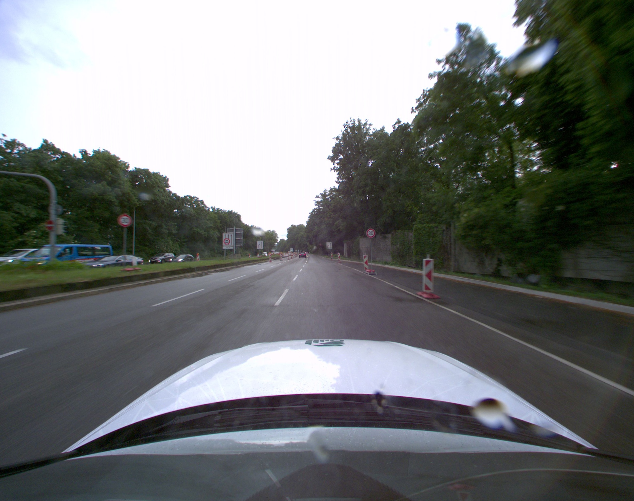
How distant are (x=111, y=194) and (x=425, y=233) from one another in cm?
3914

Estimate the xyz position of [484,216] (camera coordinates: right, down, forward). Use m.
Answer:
(6.65, -1.31, 9.65)

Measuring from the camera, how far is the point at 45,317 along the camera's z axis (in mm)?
5667

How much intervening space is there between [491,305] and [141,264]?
73.7 ft

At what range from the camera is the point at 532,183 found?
833cm

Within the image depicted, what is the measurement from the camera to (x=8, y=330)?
4715mm

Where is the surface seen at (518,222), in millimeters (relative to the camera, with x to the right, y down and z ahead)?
(8338, -1132, 10020)

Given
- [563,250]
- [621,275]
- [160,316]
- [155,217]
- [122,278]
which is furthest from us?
[155,217]

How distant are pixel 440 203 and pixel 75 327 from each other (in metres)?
18.6

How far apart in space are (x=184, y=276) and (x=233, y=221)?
6862 cm

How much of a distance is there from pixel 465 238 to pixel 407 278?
143 inches

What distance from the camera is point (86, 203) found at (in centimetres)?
3081

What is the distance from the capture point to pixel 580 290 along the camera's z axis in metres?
7.77

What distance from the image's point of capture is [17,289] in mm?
7066

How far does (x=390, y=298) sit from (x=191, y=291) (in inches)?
295

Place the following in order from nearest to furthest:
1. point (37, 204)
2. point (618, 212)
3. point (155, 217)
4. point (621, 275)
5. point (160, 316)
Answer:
point (160, 316), point (618, 212), point (621, 275), point (37, 204), point (155, 217)

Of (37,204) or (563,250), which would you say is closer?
(563,250)

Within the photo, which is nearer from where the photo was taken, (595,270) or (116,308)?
(116,308)

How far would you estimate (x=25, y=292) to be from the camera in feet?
23.4

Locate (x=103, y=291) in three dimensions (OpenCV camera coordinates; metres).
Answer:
(-8.42, 1.62, 9.15)

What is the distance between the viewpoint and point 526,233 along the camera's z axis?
371 inches

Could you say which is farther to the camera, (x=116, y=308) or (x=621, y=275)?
(x=621, y=275)

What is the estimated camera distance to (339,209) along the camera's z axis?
3596cm
